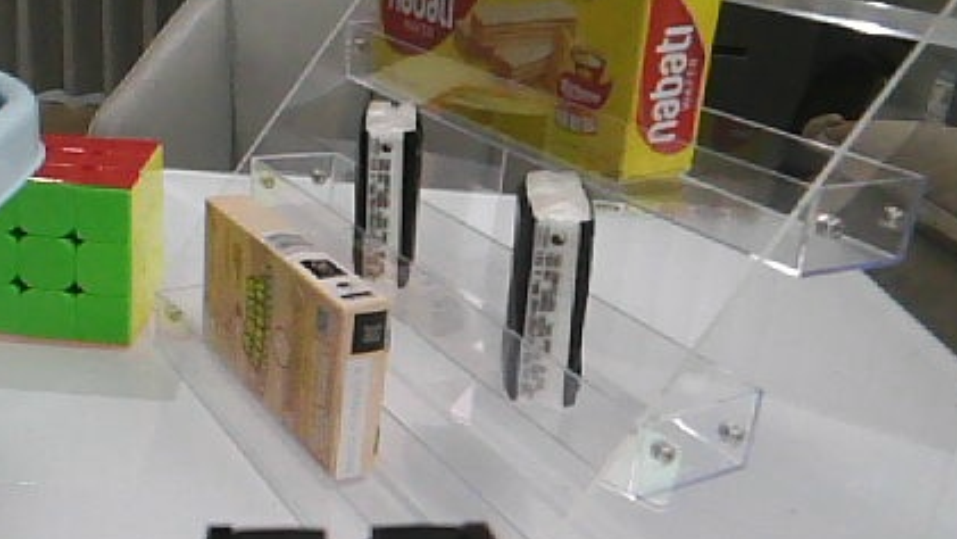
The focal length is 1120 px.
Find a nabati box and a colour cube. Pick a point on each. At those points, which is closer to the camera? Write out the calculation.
Nabati box: at (553, 5), depth ≈ 45.4 cm
Colour cube: at (67, 235), depth ≈ 57.9 cm
Comparison: 45.4 < 57.9
Closer: nabati box
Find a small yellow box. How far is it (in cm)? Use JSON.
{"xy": [294, 324], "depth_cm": 50.0}
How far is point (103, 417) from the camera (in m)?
0.54
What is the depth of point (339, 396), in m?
0.47
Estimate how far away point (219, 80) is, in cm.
109.1
